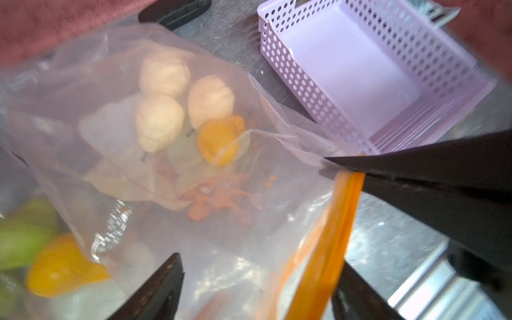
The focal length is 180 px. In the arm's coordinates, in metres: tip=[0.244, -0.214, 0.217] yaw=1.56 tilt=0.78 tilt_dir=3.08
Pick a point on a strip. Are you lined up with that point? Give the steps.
Strip: at (332, 236)
Where the gripper would land if lowered straight down: (248, 233)
Offset right in the image ≈ 0.035 m
Offset up in the image ≈ 0.012 m
Image right, in the arm's axes = (cos(yaw), sin(yaw)) = (cos(1.56), sin(1.56)) = (0.011, 1.000)
Image up, in the arm's axes = (-sin(yaw), cos(yaw)) = (-1.000, 0.011)
Move = offset right × image right + offset up × image up = 0.035 × (0.011, 1.000) + 0.012 × (-1.000, 0.011) = (-0.012, 0.035) m
Goal = tip + move = (0.244, -0.214) + (-0.012, 0.035) = (0.232, -0.179) m
Distance to move = √((-0.012)² + 0.035²) = 0.037 m
Lined up (within 0.02 m)? 0.037 ≥ 0.02, so no
